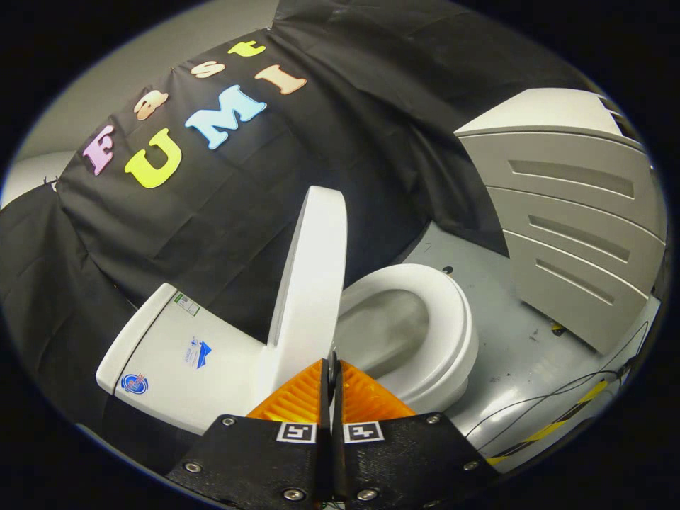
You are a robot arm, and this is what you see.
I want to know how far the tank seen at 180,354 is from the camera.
The depth is 32.4 cm.

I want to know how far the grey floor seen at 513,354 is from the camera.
The depth is 49.2 cm.

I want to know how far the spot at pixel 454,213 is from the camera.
The depth is 123.8 cm.

